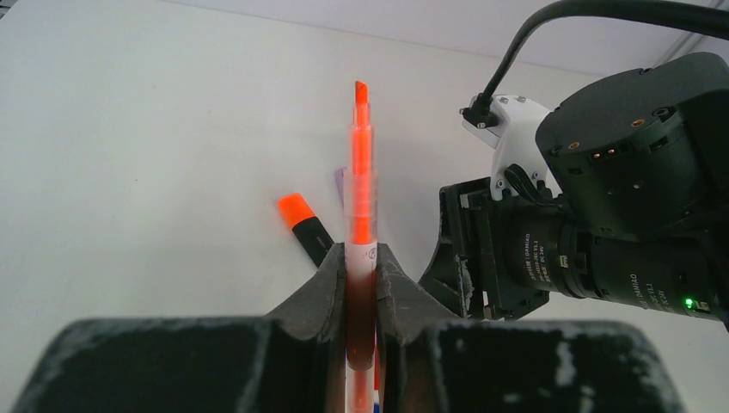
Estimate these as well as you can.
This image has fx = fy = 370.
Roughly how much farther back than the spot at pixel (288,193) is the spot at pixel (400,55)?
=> ~25cm
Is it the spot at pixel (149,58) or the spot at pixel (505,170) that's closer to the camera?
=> The spot at pixel (505,170)
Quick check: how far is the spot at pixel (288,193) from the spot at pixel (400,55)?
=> ~38cm
